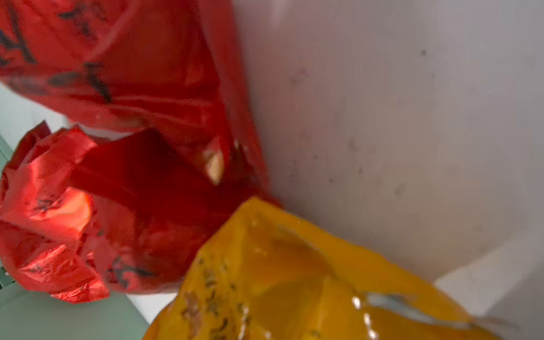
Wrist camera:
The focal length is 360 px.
If you measured straight from pixel 433,179 to pixel 138,83 with a ruler, what would you get? Use mm. Return JSON. Answer: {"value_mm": 67}
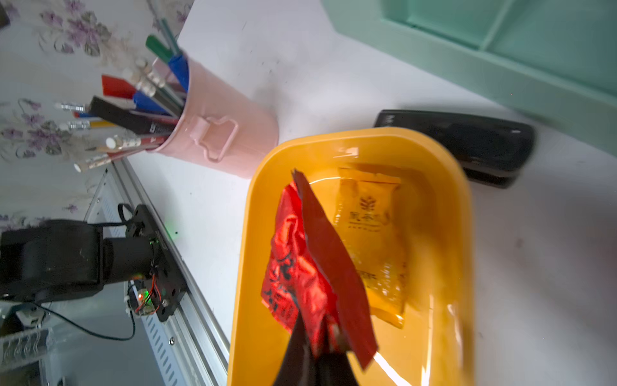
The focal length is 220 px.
If you measured straight from pixel 103,319 to pixel 184,80 with a ruler, what would you get? Use mm. Return JSON. Answer: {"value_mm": 496}
